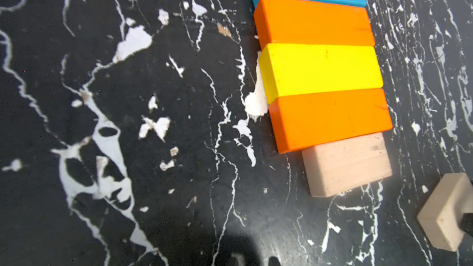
How far back from the lens is the narrower plain-wood block in centimeters? No need to be exact.
11 centimetres

Edge to edge, how wide is the narrower plain-wood block in centimeters? No need to be exact.
3 centimetres

